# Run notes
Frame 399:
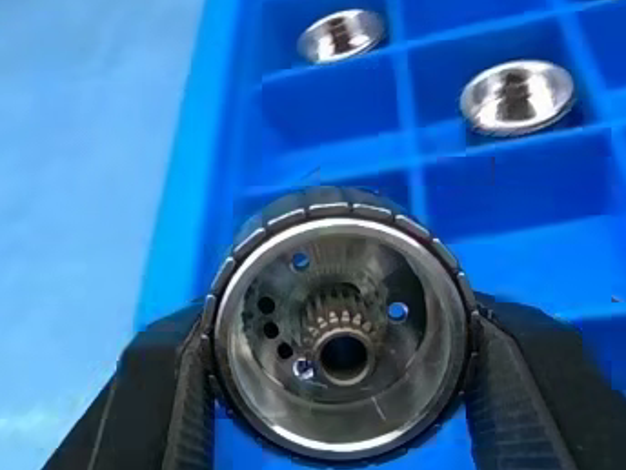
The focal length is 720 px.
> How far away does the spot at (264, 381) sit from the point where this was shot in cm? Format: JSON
{"estimate_cm": 9.9}
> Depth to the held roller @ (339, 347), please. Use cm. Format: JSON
{"estimate_cm": 9.6}
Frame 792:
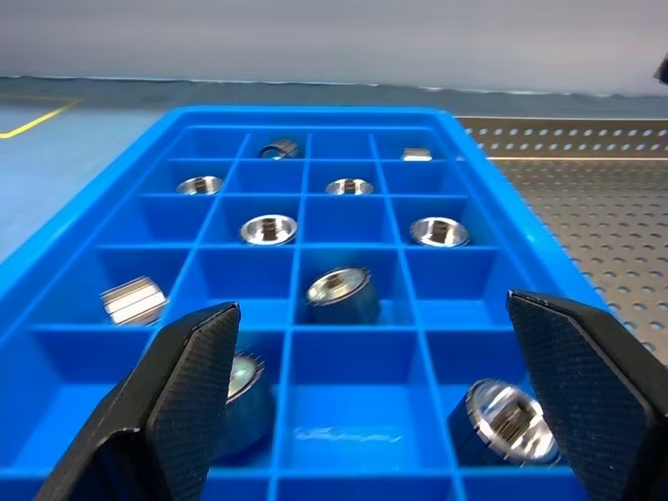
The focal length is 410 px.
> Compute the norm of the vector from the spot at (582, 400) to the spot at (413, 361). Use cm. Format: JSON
{"estimate_cm": 9.4}
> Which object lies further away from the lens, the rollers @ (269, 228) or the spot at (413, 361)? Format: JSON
{"estimate": "rollers @ (269, 228)"}
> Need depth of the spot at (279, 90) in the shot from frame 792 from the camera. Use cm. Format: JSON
{"estimate_cm": 59.6}
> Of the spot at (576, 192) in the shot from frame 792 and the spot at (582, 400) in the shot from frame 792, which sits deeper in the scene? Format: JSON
{"estimate": "spot at (576, 192) in the shot from frame 792"}
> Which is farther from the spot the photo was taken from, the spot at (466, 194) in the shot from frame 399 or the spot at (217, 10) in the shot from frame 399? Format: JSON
{"estimate": "spot at (217, 10) in the shot from frame 399"}
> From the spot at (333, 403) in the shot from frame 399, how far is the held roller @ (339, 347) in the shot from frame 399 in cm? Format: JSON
{"estimate_cm": 0.9}
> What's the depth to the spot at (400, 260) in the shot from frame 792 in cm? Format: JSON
{"estimate_cm": 19.8}
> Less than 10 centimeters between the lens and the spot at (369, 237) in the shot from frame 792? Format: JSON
{"estimate": false}
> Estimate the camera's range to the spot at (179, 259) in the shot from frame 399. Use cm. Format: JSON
{"estimate_cm": 16.9}
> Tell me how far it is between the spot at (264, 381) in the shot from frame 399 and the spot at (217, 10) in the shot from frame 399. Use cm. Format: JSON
{"estimate_cm": 17.3}
